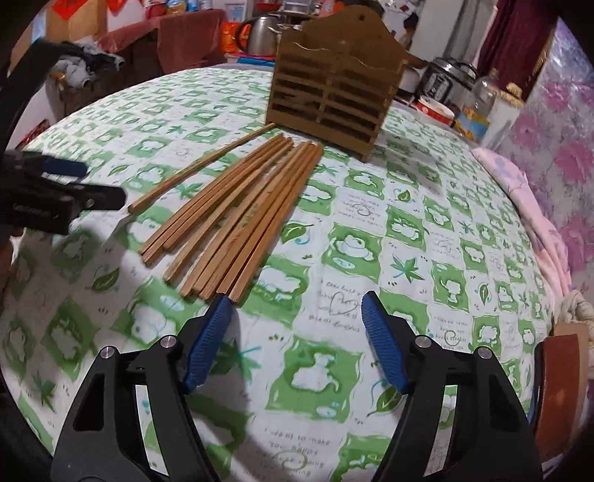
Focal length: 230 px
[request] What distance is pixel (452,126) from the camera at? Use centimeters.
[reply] 54.2
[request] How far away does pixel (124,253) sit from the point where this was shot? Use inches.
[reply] 4.8
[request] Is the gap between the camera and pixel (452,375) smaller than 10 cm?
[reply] yes
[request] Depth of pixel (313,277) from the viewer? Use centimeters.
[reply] 14.4
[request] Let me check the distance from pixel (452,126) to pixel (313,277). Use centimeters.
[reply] 73.3
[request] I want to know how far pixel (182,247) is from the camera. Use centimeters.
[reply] 13.8
